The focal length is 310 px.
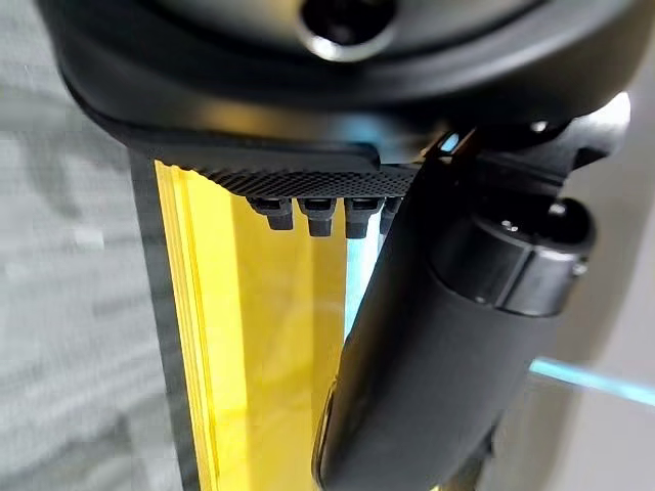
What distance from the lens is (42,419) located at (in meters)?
0.548

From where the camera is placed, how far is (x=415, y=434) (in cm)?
8.3

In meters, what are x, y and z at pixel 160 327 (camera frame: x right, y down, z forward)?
(-0.405, 0.152, 0.693)

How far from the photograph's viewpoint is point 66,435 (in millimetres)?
587

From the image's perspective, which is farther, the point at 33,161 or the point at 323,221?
the point at 33,161

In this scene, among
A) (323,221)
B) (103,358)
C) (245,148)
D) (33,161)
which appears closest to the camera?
(245,148)

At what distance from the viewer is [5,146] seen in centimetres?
43.6

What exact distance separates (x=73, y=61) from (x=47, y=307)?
664 millimetres

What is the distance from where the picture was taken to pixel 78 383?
1.919ft

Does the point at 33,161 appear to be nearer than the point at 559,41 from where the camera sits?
No

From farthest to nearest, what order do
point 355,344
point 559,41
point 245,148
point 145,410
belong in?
point 145,410
point 355,344
point 245,148
point 559,41

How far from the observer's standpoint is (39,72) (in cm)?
44.5

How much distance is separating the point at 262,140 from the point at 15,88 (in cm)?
61.9

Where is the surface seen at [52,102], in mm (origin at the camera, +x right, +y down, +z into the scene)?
(-443, -241, 467)

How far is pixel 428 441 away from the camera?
0.270ft

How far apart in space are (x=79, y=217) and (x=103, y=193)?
56mm

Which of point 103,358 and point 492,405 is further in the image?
point 103,358

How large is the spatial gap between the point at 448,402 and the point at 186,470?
103.5 centimetres

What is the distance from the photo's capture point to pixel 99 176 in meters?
0.539

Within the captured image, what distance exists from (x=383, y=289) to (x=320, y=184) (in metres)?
0.042

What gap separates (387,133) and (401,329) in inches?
1.72

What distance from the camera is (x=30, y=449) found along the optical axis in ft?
1.775

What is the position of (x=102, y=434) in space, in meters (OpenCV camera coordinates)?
(-0.497, 0.363, 0.643)
